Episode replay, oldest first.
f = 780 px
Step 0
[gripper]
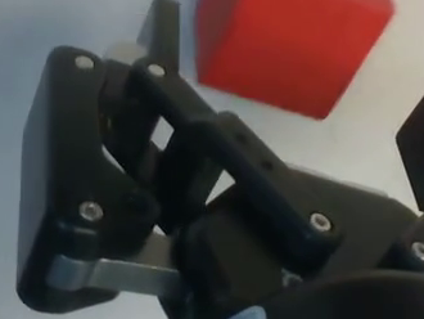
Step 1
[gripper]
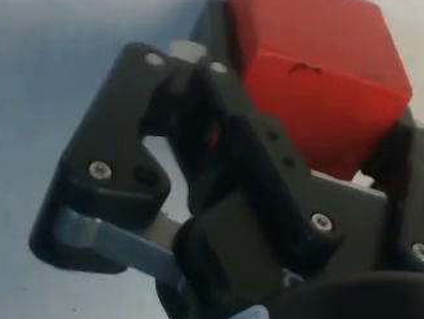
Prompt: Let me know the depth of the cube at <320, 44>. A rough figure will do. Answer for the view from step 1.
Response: Roughly 0.23 m from the viewpoint.

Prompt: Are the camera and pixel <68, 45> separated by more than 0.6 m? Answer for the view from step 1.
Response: no

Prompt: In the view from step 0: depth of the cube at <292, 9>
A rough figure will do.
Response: About 0.25 m.

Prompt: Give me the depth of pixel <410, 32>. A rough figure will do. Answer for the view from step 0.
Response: It's 0.32 m away.

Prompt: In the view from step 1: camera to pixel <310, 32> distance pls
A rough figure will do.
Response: It's about 0.23 m away.

